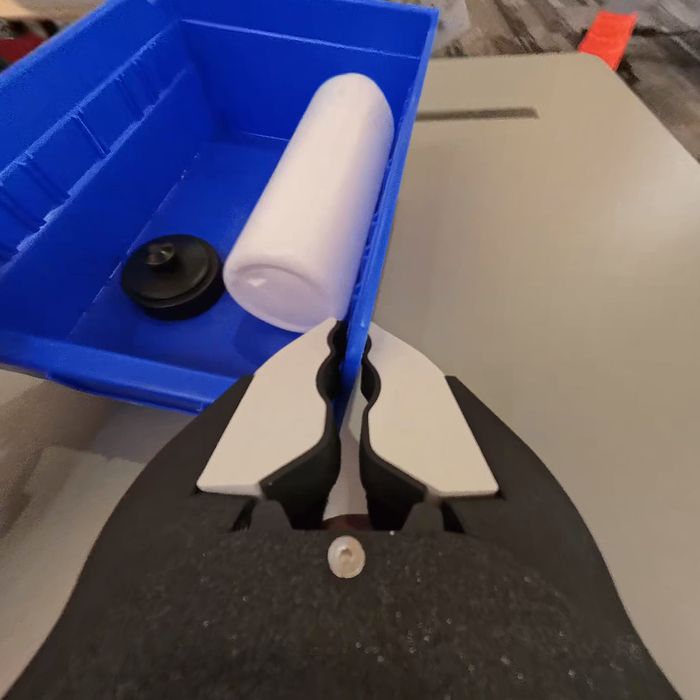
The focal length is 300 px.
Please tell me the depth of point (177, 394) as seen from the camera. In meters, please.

It's 0.134 meters away.

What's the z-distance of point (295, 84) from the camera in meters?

It's roughly 0.255 meters from the lens.

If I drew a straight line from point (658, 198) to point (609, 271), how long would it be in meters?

Close to 0.120 meters.

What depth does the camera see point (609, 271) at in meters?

Looks like 0.250 meters.

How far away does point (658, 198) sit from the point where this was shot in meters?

Approximately 0.289 meters.

